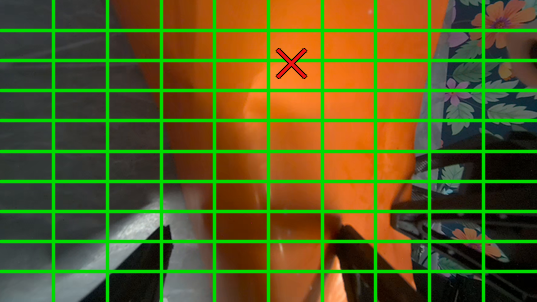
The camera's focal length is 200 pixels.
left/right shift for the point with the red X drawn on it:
Right by 0.011 m
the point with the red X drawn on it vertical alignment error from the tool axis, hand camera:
Up by 0.075 m
